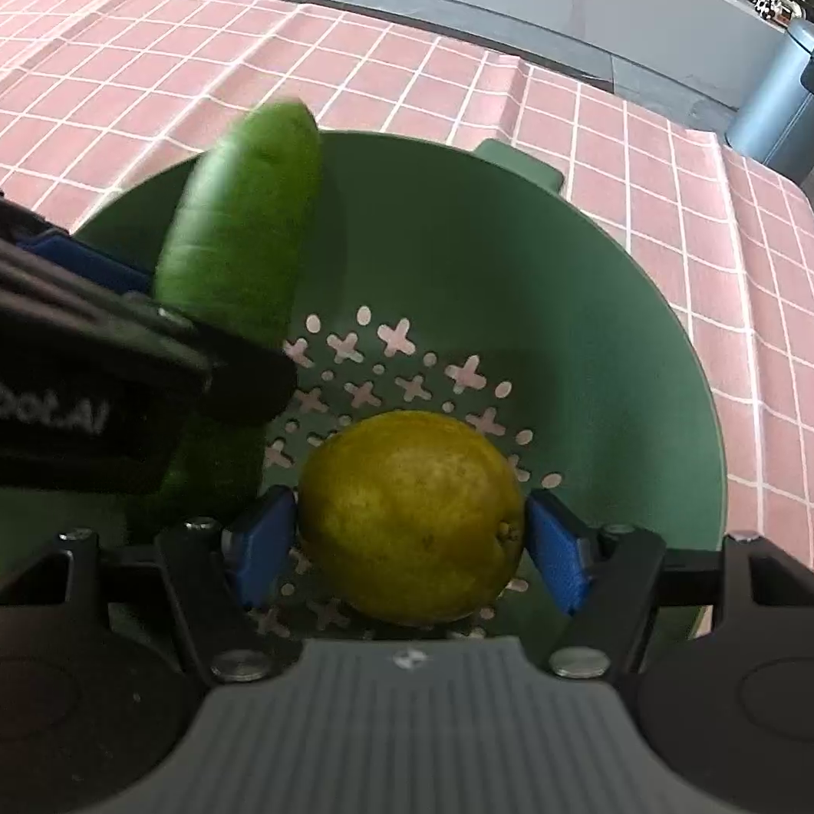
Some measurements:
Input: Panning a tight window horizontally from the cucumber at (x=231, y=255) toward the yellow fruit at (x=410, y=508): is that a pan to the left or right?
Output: Right.
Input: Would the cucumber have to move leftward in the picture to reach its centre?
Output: No.
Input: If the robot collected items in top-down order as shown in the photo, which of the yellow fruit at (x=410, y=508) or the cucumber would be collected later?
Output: The yellow fruit.
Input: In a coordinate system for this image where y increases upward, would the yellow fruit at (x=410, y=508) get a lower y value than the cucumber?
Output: Yes.
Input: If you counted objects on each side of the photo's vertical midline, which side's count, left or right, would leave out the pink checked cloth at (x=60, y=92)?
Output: Right.
